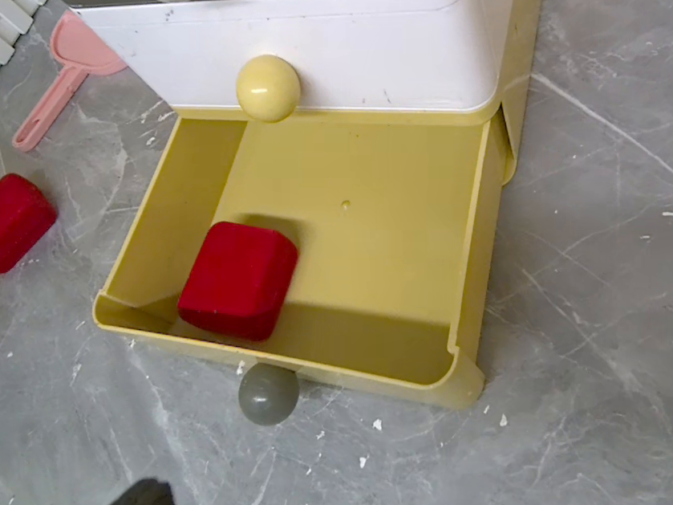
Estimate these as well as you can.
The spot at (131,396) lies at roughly 35.0 cm from the camera.
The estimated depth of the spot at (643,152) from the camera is 27.7 cm.
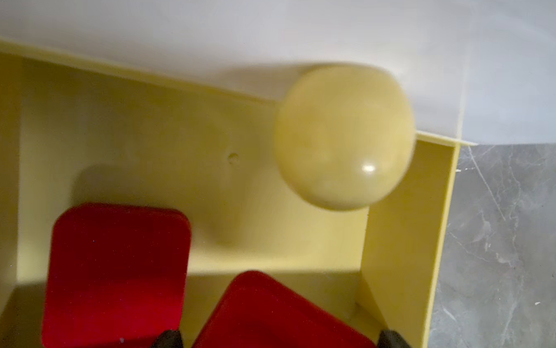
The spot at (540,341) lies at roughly 29.3 cm from the camera.
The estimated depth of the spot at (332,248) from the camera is 18.4 cm.
